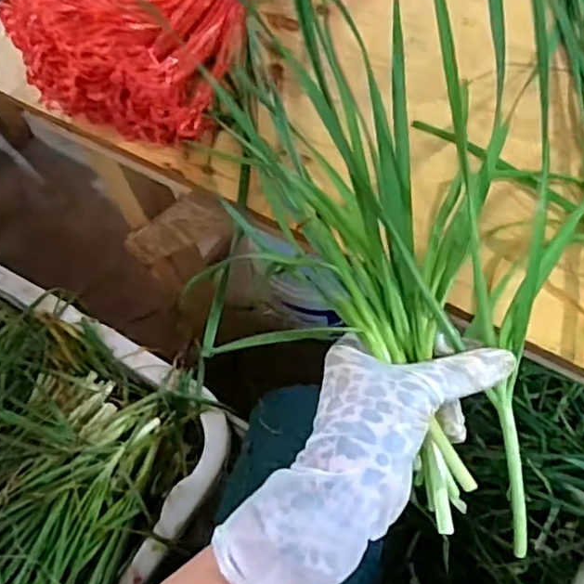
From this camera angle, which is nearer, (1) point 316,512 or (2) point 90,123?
(1) point 316,512

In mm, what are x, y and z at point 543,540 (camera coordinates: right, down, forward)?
(350, 345, 841)

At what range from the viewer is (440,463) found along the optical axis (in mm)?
308

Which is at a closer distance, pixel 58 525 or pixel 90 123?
pixel 90 123

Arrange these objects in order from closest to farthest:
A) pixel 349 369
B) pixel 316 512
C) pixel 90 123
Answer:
1. pixel 316 512
2. pixel 349 369
3. pixel 90 123

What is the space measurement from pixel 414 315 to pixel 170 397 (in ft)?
1.33

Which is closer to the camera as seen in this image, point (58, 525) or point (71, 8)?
point (71, 8)

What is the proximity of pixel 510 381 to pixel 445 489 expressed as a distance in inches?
2.57

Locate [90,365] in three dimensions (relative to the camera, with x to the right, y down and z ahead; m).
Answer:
(-0.241, 0.089, 0.759)

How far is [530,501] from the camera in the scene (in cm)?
85.0

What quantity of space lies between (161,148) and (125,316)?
763 mm

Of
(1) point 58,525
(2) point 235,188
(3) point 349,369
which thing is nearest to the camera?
(3) point 349,369

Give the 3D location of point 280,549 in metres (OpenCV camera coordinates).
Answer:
(-0.004, 0.116, 0.279)

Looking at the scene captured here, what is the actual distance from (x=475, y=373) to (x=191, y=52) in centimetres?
36.2

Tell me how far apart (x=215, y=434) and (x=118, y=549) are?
14.0 cm

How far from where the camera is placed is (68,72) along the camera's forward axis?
1.595ft

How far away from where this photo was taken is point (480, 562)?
0.85 m

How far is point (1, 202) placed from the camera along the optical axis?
1.39 m

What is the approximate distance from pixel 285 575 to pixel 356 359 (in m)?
0.11

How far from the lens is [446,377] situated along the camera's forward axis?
0.30 m

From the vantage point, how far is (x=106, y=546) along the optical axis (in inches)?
23.72

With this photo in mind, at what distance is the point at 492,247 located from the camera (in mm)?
434

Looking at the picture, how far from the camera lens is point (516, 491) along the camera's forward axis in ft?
1.06
